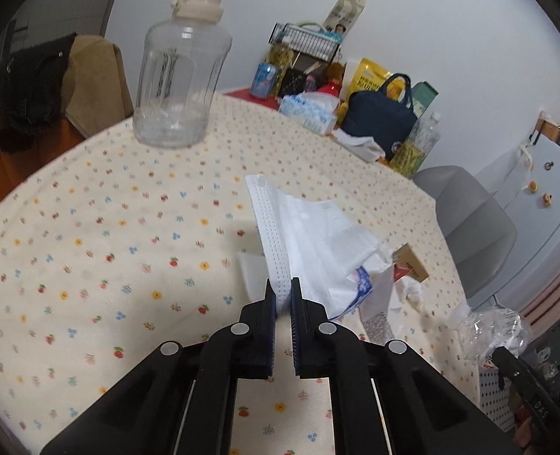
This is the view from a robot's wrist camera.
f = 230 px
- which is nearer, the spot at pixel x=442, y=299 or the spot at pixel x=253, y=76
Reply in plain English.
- It's the spot at pixel x=442, y=299.
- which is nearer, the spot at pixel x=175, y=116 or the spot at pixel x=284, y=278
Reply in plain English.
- It's the spot at pixel x=284, y=278.
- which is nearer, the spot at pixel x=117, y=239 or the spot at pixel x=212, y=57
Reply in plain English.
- It's the spot at pixel x=117, y=239.
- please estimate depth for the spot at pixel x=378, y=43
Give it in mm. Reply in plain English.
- Close to 660 mm.
